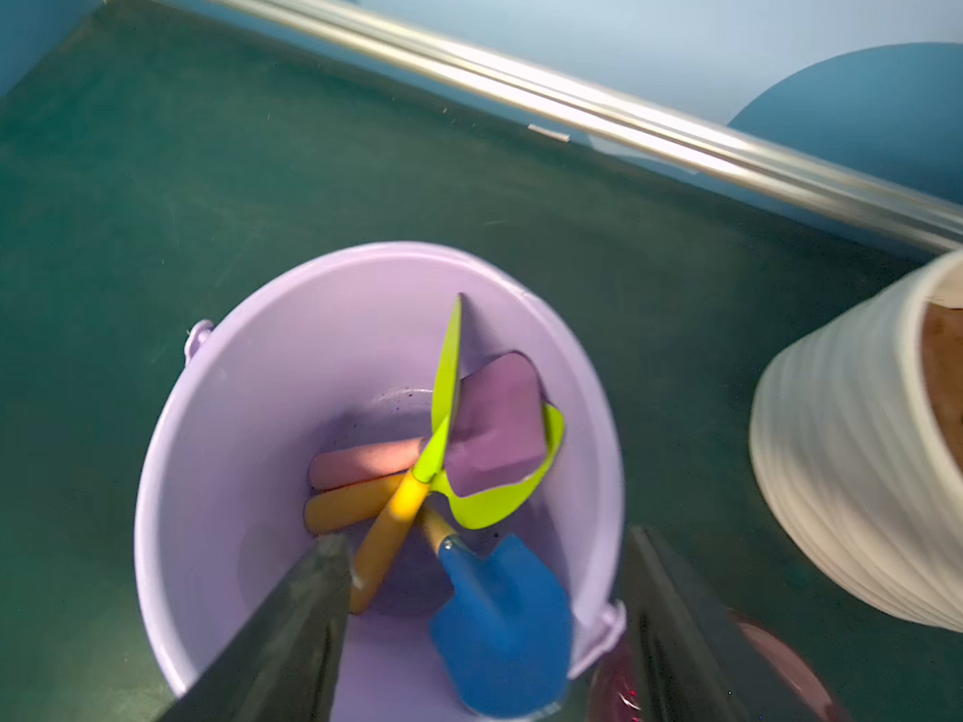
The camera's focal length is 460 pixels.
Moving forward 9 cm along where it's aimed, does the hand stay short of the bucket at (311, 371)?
Yes
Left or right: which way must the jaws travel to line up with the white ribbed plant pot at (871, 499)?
Right
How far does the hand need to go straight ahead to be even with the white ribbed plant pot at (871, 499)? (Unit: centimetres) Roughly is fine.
13 cm
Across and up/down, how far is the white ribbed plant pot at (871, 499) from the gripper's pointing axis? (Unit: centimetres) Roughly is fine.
Right by 23 cm and down by 12 cm
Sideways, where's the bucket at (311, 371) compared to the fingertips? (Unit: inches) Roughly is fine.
Left by 4 in
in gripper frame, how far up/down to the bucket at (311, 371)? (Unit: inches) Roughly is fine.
Down by 3 in
